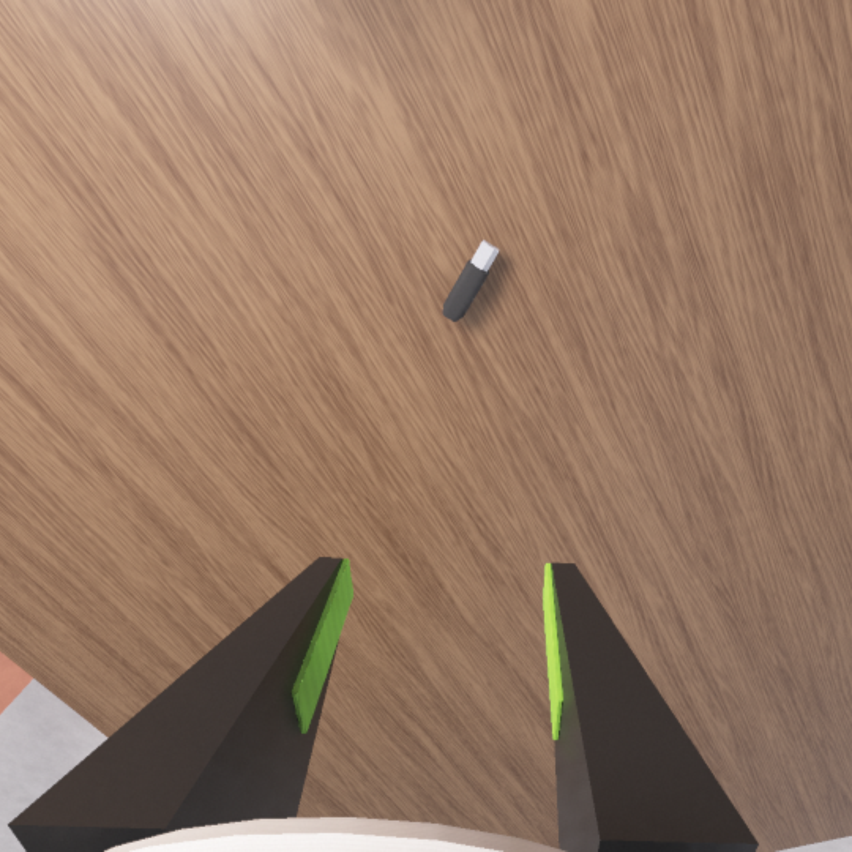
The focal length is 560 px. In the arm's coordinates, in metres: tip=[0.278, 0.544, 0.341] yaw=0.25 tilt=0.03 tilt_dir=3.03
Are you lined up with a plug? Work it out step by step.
Plug: at (469, 281)
Spot straight below the gripper: (502, 272)
Error right in the picture ~ -0.020 m
Error up in the picture ~ -0.003 m
Picture right, in the arm's axes = (cos(yaw), sin(yaw)) = (cos(0.25), sin(0.25)) = (0.969, 0.247)
Picture up, in the arm's axes = (-sin(yaw), cos(yaw)) = (-0.247, 0.969)
Move = error right * picture right + error up * picture up = -0.020 * (0.969, 0.247) + (-0.003) * (-0.247, 0.969) = (-0.019, -0.008) m
Goal = tip + move = (0.278, 0.544) + (-0.019, -0.008) = (0.259, 0.536) m
Distance to move = sqrt((-0.019)**2 + (-0.008)**2) = 0.021 m
Lined up (within 0.02 m)? 0.021 >= 0.02, so no
